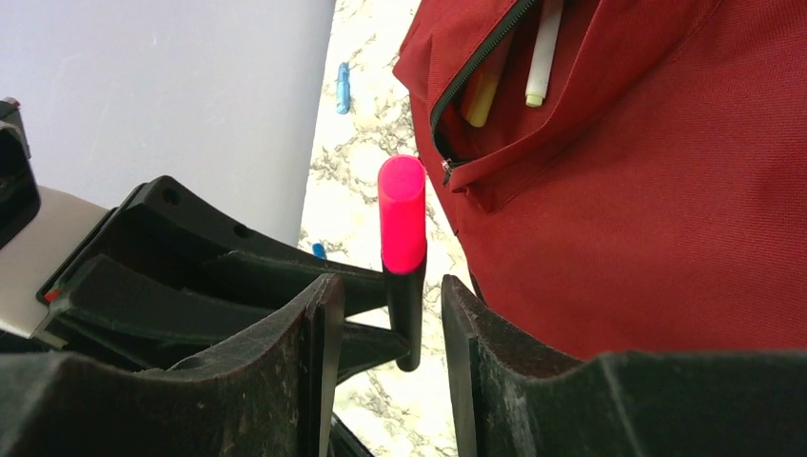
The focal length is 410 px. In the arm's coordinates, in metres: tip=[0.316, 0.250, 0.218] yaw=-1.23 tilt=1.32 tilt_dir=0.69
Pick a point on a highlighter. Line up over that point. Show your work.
Highlighter: pixel (402, 175)
Where the gripper would land: (605, 304)
Error right in the picture ≈ 0.024 m (measured in the arm's xy plane; from this camera angle, the point appears left of the landing spot)
Error up in the picture ≈ 0.031 m
Picture right, in the arm's axes = (cos(yaw), sin(yaw)) = (cos(-1.23), sin(-1.23)) = (0.334, -0.942)
Picture up, in the arm's axes = (-sin(yaw), cos(yaw)) = (0.942, 0.334)
Move = error right · picture right + error up · picture up = 0.024 · (0.334, -0.942) + 0.031 · (0.942, 0.334) = (0.037, -0.012) m
Target = tip + move = (0.316, 0.250) + (0.037, -0.012) = (0.353, 0.238) m
Distance to move = √(0.037² + (-0.012)²) = 0.039 m
Lined up already (within 0.02 m)? 0.039 ≥ 0.02, so no
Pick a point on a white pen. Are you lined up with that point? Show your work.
White pen: pixel (547, 56)
Where the gripper would land: (605, 304)
Error right in the picture ≈ -0.002 m
Error up in the picture ≈ 0.156 m
Picture right, in the arm's axes = (cos(yaw), sin(yaw)) = (cos(-1.23), sin(-1.23)) = (0.334, -0.942)
Picture up, in the arm's axes = (-sin(yaw), cos(yaw)) = (0.942, 0.334)
Move = error right · picture right + error up · picture up = -0.002 · (0.334, -0.942) + 0.156 · (0.942, 0.334) = (0.146, 0.054) m
Target = tip + move = (0.316, 0.250) + (0.146, 0.054) = (0.462, 0.304) m
Distance to move = √(0.146² + 0.054²) = 0.156 m
Lined up (within 0.02 m)? 0.156 ≥ 0.02, so no
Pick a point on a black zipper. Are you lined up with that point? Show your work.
Black zipper: pixel (452, 162)
Where the gripper would land: (605, 304)
Error right in the picture ≈ -0.073 m
Error up in the picture ≈ 0.103 m
Picture right, in the arm's axes = (cos(yaw), sin(yaw)) = (cos(-1.23), sin(-1.23)) = (0.334, -0.942)
Picture up, in the arm's axes = (-sin(yaw), cos(yaw)) = (0.942, 0.334)
Move = error right · picture right + error up · picture up = -0.073 · (0.334, -0.942) + 0.103 · (0.942, 0.334) = (0.073, 0.103) m
Target = tip + move = (0.316, 0.250) + (0.073, 0.103) = (0.389, 0.353) m
Distance to move = √(0.073² + 0.103²) = 0.126 m
Lined up (within 0.02 m)? 0.126 ≥ 0.02, so no
